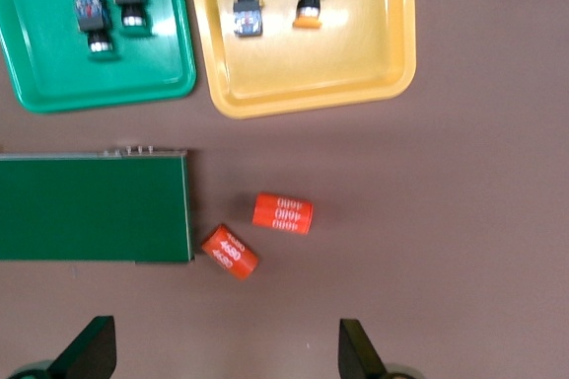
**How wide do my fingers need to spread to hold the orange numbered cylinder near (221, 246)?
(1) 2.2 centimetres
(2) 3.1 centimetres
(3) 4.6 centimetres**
(3)

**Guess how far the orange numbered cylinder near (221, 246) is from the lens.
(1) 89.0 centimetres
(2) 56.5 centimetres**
(2)

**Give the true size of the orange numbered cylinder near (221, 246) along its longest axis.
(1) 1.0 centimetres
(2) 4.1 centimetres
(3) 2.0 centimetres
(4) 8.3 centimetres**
(4)

